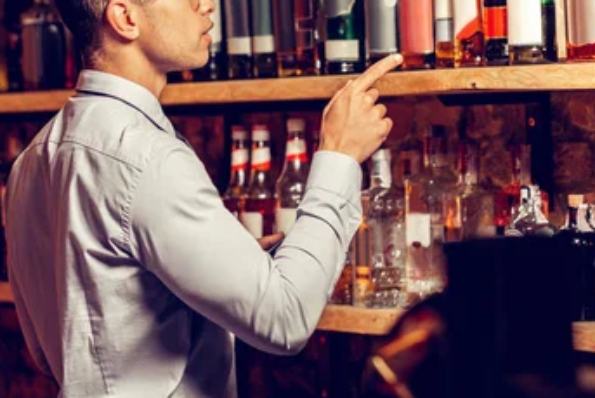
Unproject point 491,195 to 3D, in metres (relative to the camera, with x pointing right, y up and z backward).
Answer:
(0.37, 0.01, -2.84)

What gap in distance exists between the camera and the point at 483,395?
1317mm

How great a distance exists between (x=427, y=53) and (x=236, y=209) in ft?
1.97

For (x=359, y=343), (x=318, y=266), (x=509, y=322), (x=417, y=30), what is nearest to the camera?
(x=509, y=322)

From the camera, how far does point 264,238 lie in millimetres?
2467

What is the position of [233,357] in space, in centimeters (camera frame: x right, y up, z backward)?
(-9, -23, -221)

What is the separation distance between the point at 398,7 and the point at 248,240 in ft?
2.69

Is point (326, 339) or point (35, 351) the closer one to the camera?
point (35, 351)

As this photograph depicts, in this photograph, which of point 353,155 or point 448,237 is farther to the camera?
point 448,237

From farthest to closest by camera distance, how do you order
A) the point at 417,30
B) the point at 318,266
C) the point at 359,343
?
1. the point at 359,343
2. the point at 417,30
3. the point at 318,266

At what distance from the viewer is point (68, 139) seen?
7.02ft

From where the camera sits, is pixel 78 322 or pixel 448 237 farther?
pixel 448 237

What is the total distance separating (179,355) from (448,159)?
3.03 ft

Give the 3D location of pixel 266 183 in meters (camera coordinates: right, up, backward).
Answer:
(-0.06, 0.03, -3.08)

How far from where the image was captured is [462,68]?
99.8 inches

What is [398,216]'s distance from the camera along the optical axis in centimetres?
287

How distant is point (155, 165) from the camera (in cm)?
203

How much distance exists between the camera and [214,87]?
293 cm

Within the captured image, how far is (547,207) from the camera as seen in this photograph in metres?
2.70

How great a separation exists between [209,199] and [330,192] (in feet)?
0.68

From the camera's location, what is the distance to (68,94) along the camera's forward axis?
10.4ft

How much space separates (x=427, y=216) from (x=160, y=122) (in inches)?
27.8

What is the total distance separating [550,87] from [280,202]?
2.34ft
